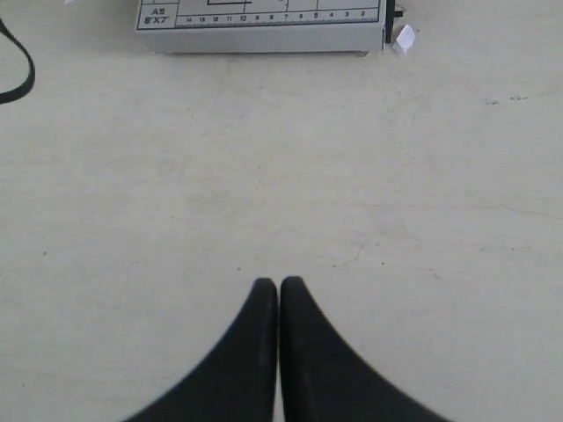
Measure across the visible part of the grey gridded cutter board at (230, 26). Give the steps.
True span ≈ 17.5 cm
Edges: (136, 26), (383, 26)
Span in the image = 383 - 136 = 247 px
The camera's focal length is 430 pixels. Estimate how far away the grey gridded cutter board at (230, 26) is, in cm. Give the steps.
Distance = focal length * true span / span in the image = 430 * 17.5 / 247 = 30.5 cm
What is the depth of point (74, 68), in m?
0.373
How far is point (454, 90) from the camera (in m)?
0.294
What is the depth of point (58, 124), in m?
0.366
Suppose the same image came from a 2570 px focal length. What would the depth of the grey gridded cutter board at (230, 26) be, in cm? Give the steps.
Distance = focal length * true span / span in the image = 2570 * 17.5 / 247 = 182.1 cm
